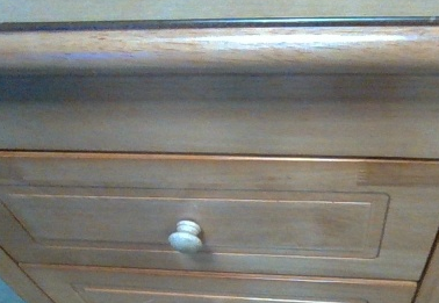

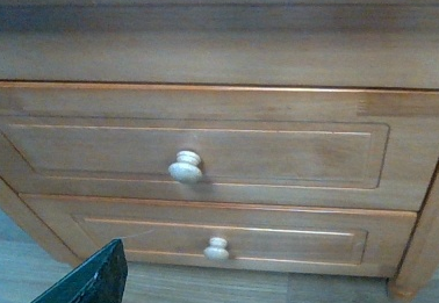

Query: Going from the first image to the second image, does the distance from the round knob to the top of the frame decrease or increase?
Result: Decrease.
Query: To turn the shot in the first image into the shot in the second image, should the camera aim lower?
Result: Yes.
